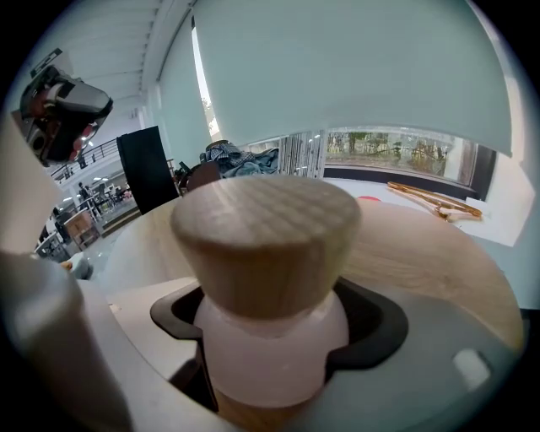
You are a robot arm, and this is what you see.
Operator: Farther one, the spot at pixel 231,118 or the spot at pixel 194,127?
[1] the spot at pixel 231,118
[2] the spot at pixel 194,127
Robot: 2
Operator: Farther one, the spot at pixel 387,199 or the spot at pixel 293,158?
[1] the spot at pixel 293,158
[2] the spot at pixel 387,199
Robot: 1
Operator: Farther one, the spot at pixel 227,109 or the spot at pixel 268,128?
[1] the spot at pixel 268,128
[2] the spot at pixel 227,109
Robot: 2
Operator: Depth to the spot at pixel 352,138, please.
[1] 1.059 m
[2] 0.282 m
[3] 0.547 m
Robot: 3
Operator: So how far is the spot at pixel 352,138 from the spot at pixel 194,127?
[1] 1.492 m
[2] 6.805 m
[3] 0.698 m
[4] 3.186 m
Robot: 1
